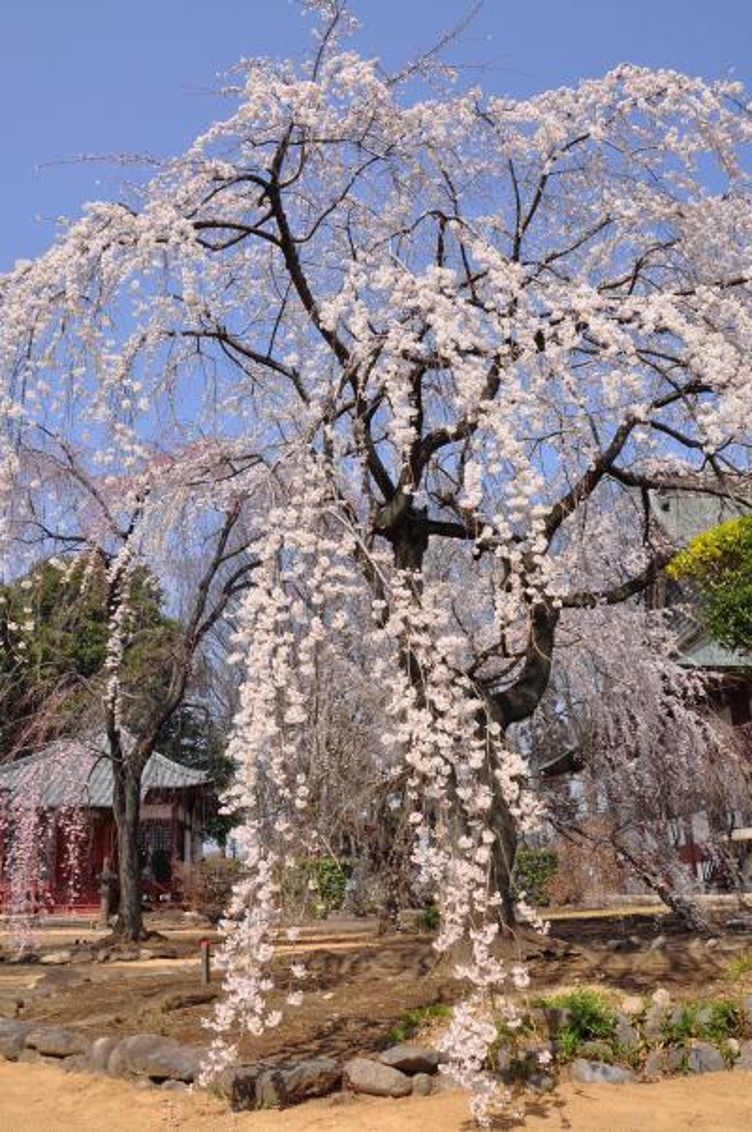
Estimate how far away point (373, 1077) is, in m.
5.586
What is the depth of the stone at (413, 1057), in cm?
569.5
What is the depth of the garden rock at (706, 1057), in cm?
571.1
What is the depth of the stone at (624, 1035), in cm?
587.5
